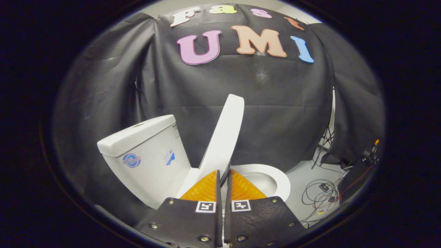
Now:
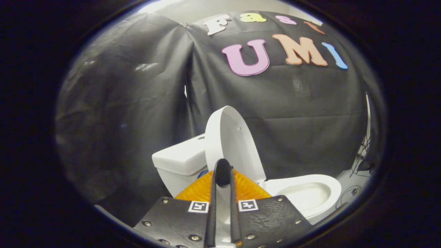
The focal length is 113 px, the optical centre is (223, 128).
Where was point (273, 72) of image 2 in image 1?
[222, 62]
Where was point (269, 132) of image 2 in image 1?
[211, 119]
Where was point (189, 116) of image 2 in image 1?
[137, 105]
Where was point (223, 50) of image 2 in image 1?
[178, 41]
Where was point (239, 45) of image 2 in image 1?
[195, 36]
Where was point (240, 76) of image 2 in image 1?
[189, 65]
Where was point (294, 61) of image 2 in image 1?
[245, 50]
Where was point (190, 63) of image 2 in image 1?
[144, 54]
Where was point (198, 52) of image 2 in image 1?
[156, 43]
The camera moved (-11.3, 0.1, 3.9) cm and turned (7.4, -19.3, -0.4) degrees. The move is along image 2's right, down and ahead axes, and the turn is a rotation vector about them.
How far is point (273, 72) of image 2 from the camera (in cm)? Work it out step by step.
In image 1: (222, 62)
Lens distortion: too large to triangulate
Depth by eye ≈ 56.0 cm
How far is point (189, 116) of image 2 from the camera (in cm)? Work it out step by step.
In image 1: (137, 105)
Lens distortion: too large to triangulate
Depth by eye ≈ 65.5 cm
